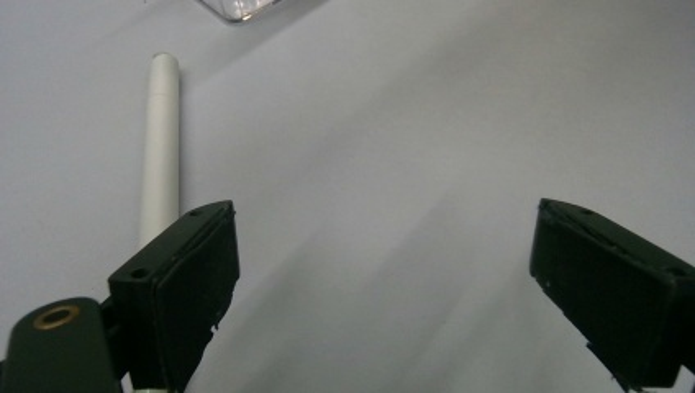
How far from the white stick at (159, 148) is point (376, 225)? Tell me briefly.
The segment joining point (376, 225) and the white stick at (159, 148) has a length of 9.1 centimetres.
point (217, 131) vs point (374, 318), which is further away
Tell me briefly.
Comparing how far point (217, 131) and point (374, 318) are from the camera, the farther is point (217, 131).
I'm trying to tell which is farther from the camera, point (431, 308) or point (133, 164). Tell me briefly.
Of point (431, 308) and point (133, 164), the more remote from the camera is point (133, 164).
